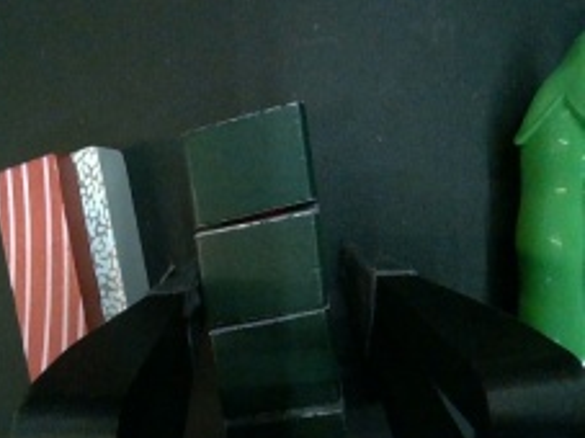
Q: Can you estimate how long the dark green block at pixel (x=261, y=258) is, in metres? Tell me briefly.
A: Around 0.036 meters long.
Q: What's the range from the camera to the dark green block at pixel (x=261, y=258), in metres? Answer in a sentence.
A: It's roughly 0.125 meters from the lens.
Q: camera to the red-striped block at pixel (x=55, y=258) distance pls
(in metres) Answer in a sentence.
A: It's about 0.138 meters away.
Q: How far would I have to move to get from the red-striped block at pixel (x=55, y=258) to the dark green block at pixel (x=261, y=258) in a straight line, in metres? Answer in a sentence.
A: I get 0.072 meters.
